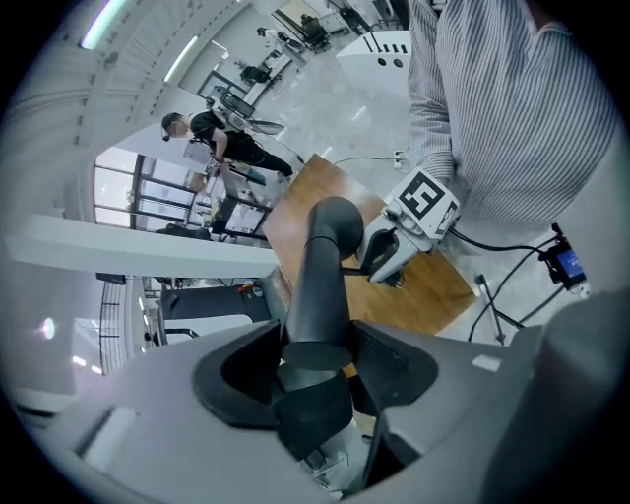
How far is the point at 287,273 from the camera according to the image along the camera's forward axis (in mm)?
828

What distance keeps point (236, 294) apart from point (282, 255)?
35.72 inches

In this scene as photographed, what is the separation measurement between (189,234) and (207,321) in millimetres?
1288

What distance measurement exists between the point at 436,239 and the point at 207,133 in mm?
1634

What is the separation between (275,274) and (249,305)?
1.383ft

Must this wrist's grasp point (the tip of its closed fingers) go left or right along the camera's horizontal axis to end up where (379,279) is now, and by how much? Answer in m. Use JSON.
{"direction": "right", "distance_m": 0.106}

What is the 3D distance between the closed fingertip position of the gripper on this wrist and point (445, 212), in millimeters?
195

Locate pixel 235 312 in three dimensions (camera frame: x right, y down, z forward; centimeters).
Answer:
(-74.8, 59.2, 125.0)

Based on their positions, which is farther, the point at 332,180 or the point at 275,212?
the point at 275,212

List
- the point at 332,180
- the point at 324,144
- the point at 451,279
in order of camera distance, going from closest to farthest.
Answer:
the point at 451,279
the point at 332,180
the point at 324,144

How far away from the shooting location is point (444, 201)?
151 millimetres

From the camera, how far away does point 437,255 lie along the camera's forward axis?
415 millimetres

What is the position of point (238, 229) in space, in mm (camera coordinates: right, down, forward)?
(-951, -254, 1730)

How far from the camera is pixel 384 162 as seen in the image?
53.22 inches

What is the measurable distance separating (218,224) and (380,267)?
1.68 metres

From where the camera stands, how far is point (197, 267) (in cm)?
95.2

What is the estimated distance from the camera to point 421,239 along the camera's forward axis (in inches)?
7.98

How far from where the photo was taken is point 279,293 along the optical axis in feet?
4.67

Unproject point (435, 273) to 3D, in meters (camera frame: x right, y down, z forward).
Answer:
(0.404, 0.077, 0.415)

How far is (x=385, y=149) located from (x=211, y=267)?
6.677 ft

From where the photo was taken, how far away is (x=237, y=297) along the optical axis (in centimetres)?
136.8

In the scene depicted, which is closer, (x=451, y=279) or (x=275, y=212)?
(x=451, y=279)

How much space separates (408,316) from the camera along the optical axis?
17.80 inches

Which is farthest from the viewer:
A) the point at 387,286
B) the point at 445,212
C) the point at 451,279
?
the point at 387,286

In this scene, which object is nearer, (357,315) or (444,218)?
(444,218)

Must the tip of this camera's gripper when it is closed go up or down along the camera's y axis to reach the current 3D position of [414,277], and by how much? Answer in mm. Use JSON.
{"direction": "down", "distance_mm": 41}

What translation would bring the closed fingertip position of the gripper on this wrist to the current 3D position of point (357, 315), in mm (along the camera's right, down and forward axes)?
(167, 214, 454)
